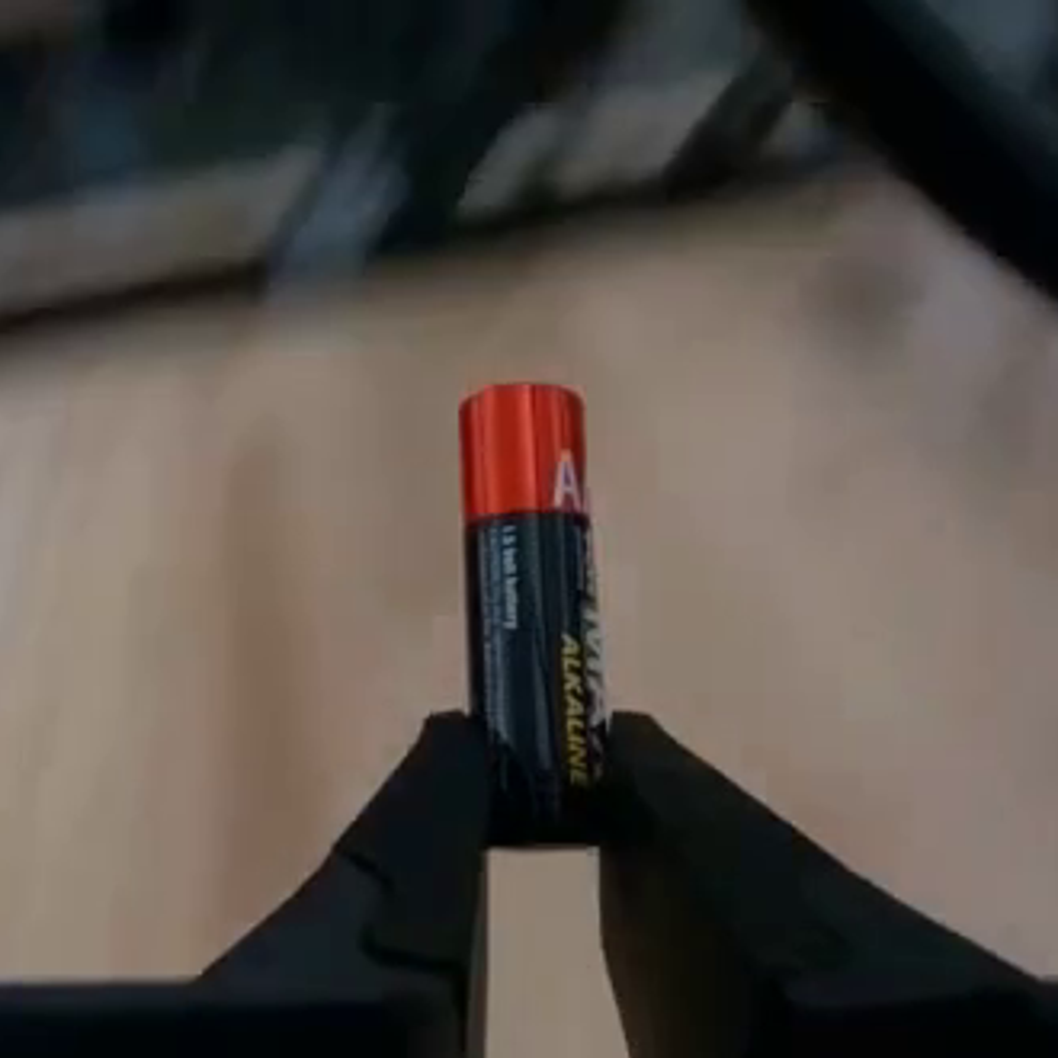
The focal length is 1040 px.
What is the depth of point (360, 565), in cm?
35.7
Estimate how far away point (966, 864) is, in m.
0.245
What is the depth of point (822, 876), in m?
0.070
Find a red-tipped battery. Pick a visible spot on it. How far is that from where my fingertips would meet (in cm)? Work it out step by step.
Where the fingertips would meet: at (536, 767), depth ≈ 11.0 cm
Red-tipped battery: at (537, 639), depth ≈ 9.6 cm
Forward = object depth - fingertip depth = 9.6 - 11.0 = -1.4 cm
Right of the fingertips ≈ -0.1 cm
Down from the fingertips ≈ -1.4 cm
Total distance = √(forward² + right² + down²) = √((-1.4)² + (-0.1)² + (-1.4)²) = 2.0 cm
